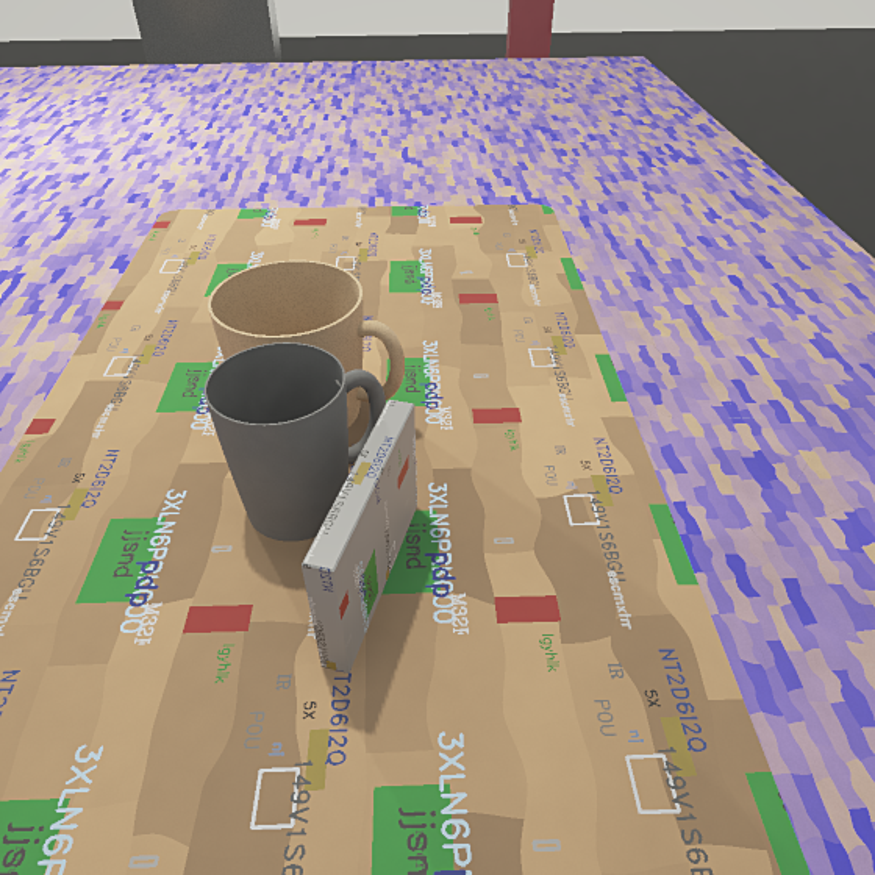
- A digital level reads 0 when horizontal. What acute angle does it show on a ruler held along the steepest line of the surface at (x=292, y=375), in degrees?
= 87
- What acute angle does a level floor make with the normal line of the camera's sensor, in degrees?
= 41
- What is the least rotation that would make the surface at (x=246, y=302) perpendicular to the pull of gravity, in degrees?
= 86
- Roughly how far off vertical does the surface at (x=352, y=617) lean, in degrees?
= 0
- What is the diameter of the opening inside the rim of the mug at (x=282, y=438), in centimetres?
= 7.2
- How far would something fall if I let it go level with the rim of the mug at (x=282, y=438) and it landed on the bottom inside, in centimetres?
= 9.2
